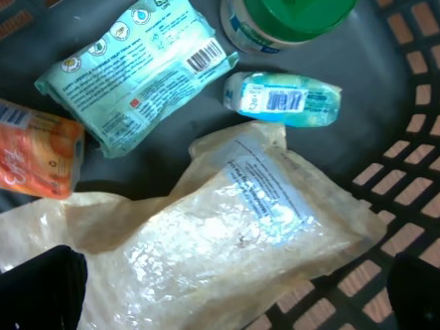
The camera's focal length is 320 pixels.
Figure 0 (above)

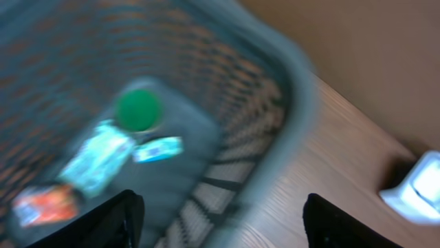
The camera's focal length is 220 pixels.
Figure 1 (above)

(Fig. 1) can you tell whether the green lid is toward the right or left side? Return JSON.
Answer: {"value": "left"}
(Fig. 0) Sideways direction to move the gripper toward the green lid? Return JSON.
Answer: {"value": "right"}
